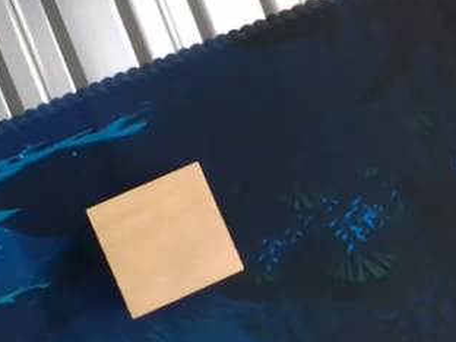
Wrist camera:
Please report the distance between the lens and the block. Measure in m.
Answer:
0.311 m
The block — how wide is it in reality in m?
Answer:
0.058 m
